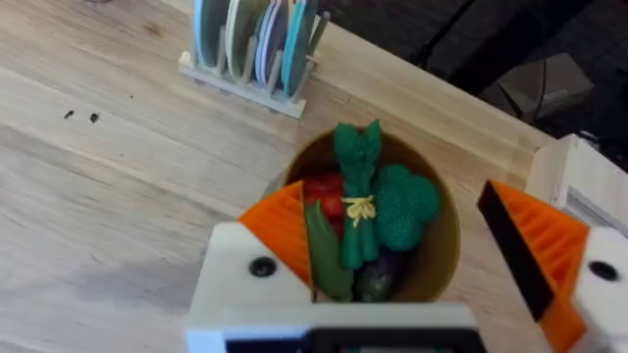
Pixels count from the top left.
Determine whether the slender green vegetable at [355, 200] is located at a distance greater than 580 millimetres from the camera.

No

So how far away from us is the point at [411, 257] in this picture (mm)?

303

the plate rack at [254, 44] vs the point at [610, 183], which is further away

point at [610, 183]

